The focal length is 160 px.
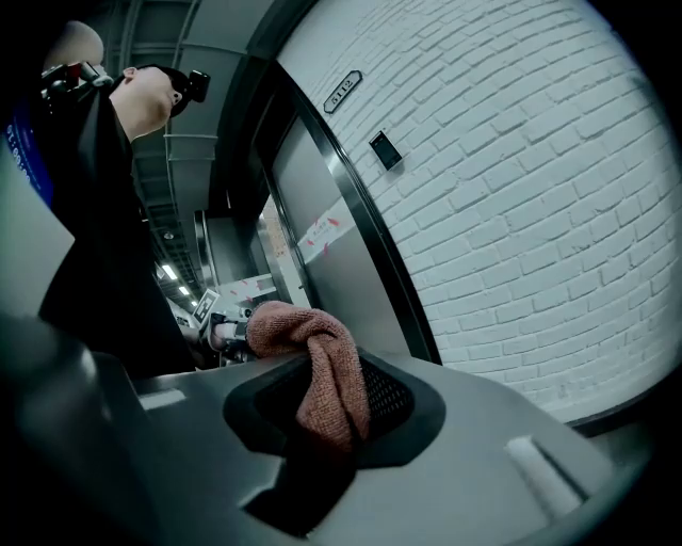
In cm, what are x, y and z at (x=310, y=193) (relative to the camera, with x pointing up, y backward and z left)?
(58.6, -113.7, 23.1)

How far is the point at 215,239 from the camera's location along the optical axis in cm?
176.6

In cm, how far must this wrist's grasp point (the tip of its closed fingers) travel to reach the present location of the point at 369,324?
91.7

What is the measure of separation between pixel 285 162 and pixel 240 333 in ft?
5.345

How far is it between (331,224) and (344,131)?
0.551 m

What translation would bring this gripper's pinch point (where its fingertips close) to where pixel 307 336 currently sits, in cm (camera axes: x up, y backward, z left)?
(1.2, 1.1, 1.4)

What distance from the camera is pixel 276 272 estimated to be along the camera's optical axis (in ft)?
7.043

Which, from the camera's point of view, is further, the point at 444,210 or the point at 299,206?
the point at 299,206

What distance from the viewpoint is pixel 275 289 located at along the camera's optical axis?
6.756 feet

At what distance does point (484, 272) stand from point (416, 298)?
245 millimetres

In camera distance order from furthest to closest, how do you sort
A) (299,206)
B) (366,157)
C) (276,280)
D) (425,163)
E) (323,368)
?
(276,280) → (299,206) → (366,157) → (425,163) → (323,368)

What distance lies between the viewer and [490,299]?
1.259 feet

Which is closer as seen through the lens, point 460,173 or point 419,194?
point 460,173

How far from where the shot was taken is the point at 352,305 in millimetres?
1040

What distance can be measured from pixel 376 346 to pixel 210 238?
2.245 meters

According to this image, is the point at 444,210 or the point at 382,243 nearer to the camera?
the point at 444,210

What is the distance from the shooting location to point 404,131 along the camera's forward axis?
0.441 metres

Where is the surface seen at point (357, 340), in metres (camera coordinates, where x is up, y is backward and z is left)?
(-0.488, -1.072, -0.114)

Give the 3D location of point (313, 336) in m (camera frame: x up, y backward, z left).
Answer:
(-0.041, -0.096, 0.017)

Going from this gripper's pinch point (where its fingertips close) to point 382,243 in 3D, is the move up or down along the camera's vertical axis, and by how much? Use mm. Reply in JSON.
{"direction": "up", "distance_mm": 153}

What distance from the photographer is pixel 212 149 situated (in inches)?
54.98

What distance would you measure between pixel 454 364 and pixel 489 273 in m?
0.365

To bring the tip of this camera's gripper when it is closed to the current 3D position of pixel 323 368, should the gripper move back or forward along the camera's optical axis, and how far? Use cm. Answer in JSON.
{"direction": "back", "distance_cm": 2.0}

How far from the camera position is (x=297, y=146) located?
113.1 centimetres

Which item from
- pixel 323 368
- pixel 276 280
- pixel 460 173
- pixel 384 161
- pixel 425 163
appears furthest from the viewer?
pixel 276 280

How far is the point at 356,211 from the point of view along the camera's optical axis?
0.617 metres

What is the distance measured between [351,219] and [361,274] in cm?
32.8
